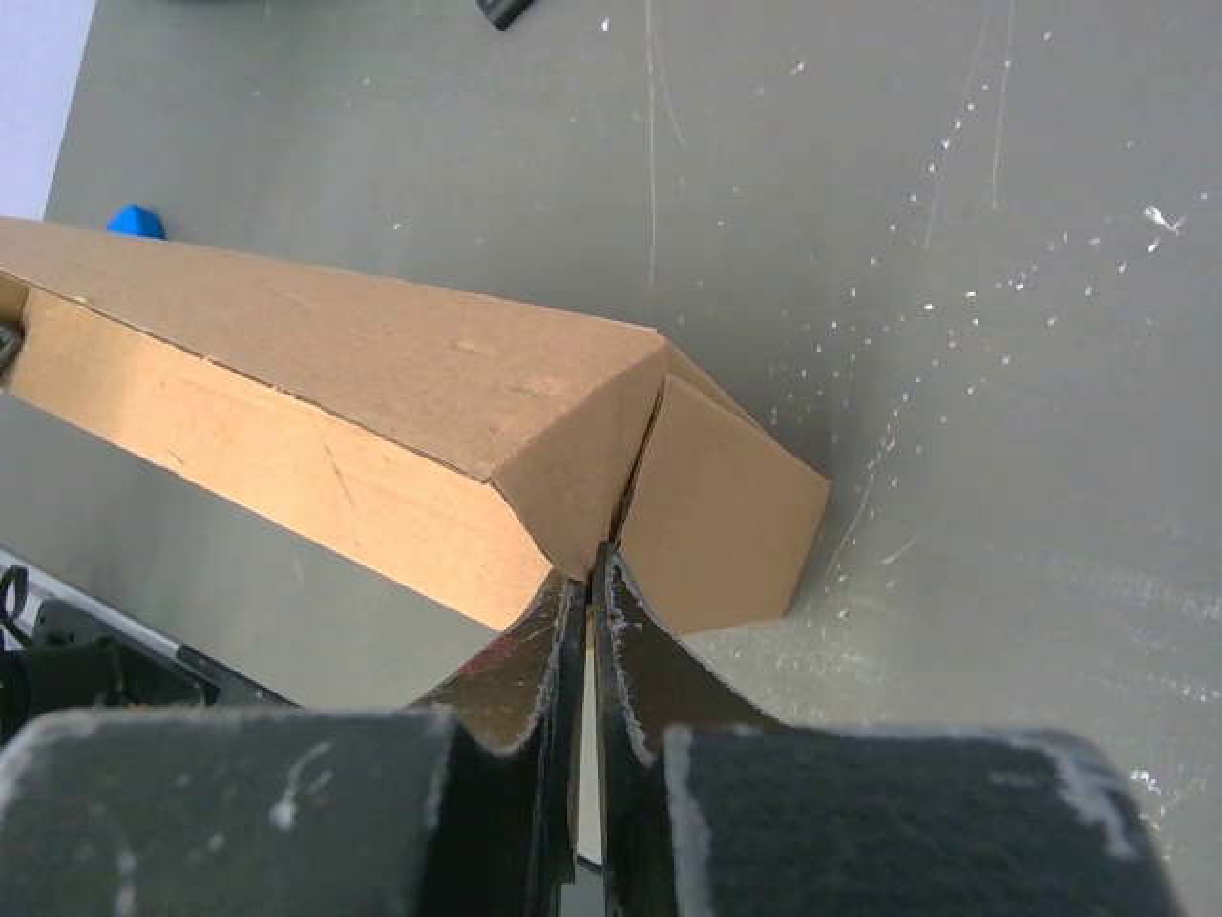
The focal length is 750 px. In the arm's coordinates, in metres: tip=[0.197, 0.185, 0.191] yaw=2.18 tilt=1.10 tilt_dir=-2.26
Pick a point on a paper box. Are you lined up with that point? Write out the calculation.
Paper box: pixel (382, 421)
Going straight down, the gripper lands at: (698, 573)
Gap right in the image ≈ -0.031 m
Gap up in the image ≈ 0.026 m
Image right, in the arm's axes = (cos(yaw), sin(yaw)) = (cos(2.18), sin(2.18)) = (-0.572, 0.820)
Image up, in the arm's axes = (-sin(yaw), cos(yaw)) = (-0.820, -0.572)
Move = gap right × image right + gap up × image up = -0.031 × (-0.572, 0.820) + 0.026 × (-0.820, -0.572) = (-0.004, -0.040) m
New position = tip + move = (0.197, 0.185) + (-0.004, -0.040) = (0.193, 0.145) m
Length of the move = √((-0.004)² + (-0.040)²) = 0.040 m
Lined up (within 0.02 m)? 0.040 ≥ 0.02, so no
